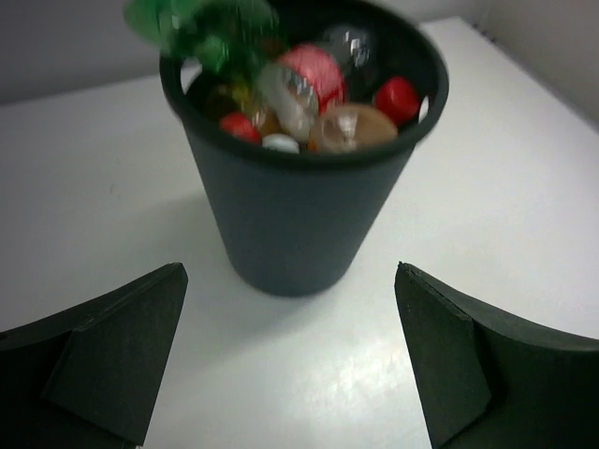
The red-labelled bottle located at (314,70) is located 6 in from the end effector's fingertips.
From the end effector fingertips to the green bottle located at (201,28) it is 6 in.
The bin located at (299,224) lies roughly 5 in from the fingertips.
